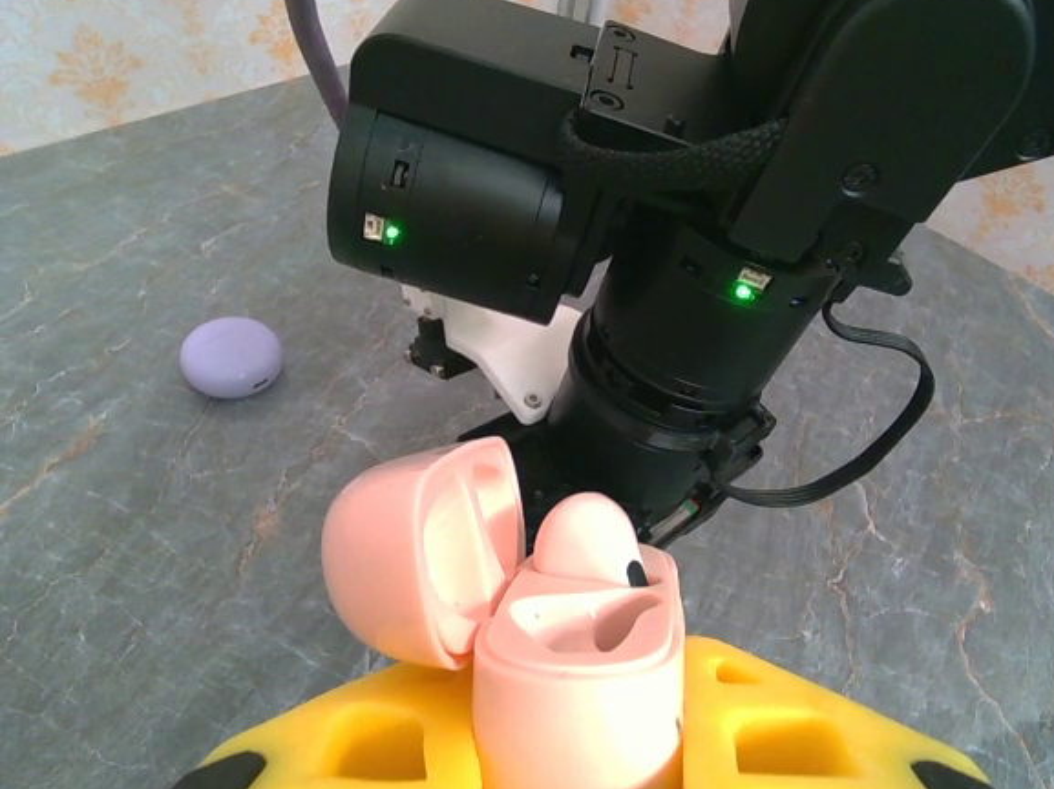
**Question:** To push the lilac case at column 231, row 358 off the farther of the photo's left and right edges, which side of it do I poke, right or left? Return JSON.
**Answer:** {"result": "left"}

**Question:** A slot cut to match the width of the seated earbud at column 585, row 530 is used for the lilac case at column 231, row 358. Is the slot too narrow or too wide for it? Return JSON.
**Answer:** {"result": "too narrow"}

